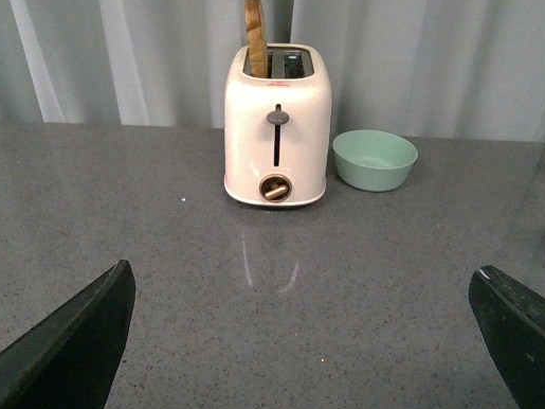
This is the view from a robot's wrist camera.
Q: Tell me if the tool tip is pointed at the toaster @ (276, 114) with no more than 4.4 cm of miss.
A) No B) Yes
A: A
Q: Along the approach vector, what's the offset from the TCP to the toaster @ (276, 114)?
A) 18 cm B) 36 cm
A: B
